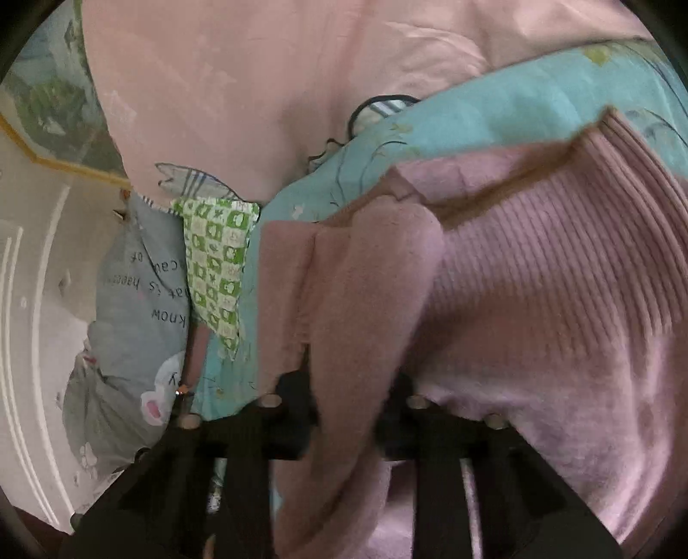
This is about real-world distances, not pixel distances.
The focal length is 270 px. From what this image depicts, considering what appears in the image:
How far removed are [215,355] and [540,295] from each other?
2.412 ft

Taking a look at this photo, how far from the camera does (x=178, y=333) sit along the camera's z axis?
0.566 m

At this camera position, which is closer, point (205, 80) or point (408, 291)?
point (408, 291)

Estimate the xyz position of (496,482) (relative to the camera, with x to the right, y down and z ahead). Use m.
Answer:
(0.038, 0.049, 0.044)

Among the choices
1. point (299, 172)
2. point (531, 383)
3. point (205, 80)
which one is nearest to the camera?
point (531, 383)

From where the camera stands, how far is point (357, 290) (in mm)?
94

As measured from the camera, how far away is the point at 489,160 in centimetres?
10.0

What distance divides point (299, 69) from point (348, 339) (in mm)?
175

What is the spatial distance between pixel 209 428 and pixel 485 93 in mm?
208

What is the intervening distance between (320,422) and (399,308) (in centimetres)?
5.1

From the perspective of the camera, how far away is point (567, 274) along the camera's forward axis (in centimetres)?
7.4

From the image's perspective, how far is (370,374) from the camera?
87mm

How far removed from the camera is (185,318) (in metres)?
0.580

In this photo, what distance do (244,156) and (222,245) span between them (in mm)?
272

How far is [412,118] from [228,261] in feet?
1.491

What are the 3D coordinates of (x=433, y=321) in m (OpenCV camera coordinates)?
(0.041, 0.016, 0.118)

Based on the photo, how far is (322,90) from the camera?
155 mm

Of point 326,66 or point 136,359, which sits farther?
point 136,359

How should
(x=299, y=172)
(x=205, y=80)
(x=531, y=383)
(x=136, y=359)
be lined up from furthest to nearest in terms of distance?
(x=136, y=359), (x=299, y=172), (x=205, y=80), (x=531, y=383)

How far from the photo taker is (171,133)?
0.210 m

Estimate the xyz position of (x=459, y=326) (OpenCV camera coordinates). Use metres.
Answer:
(0.051, 0.017, 0.108)

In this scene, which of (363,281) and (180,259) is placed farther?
(180,259)

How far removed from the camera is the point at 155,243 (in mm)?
534
